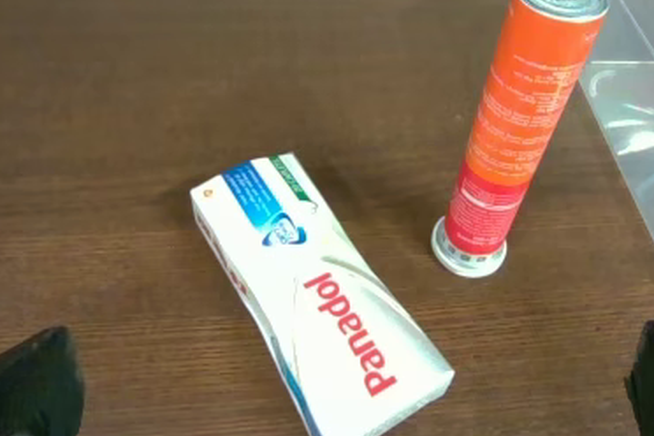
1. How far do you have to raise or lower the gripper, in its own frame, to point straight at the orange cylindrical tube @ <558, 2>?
Move 4.0 cm up.
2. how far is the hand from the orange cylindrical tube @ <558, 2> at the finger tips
11.6 cm away.
